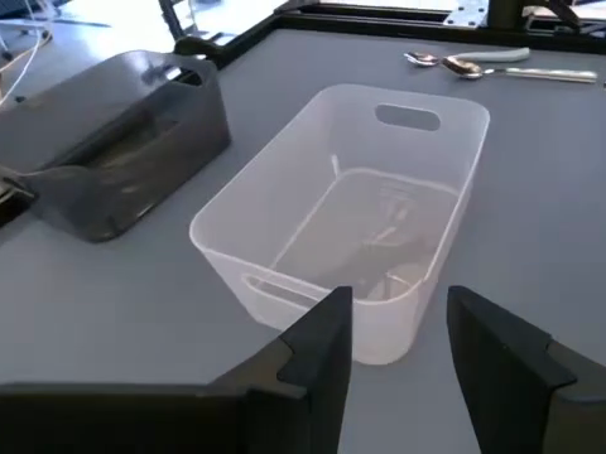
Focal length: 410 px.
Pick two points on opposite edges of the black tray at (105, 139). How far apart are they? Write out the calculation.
Physical span ≈ 18.2 cm
Edges: (22, 191), (221, 95)
Span in the image = sqrt((221 - 22)^2 + (191 - 95)^2) = 221 px
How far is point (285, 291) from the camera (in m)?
0.248
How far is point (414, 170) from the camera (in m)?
0.360
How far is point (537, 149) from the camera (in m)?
0.385
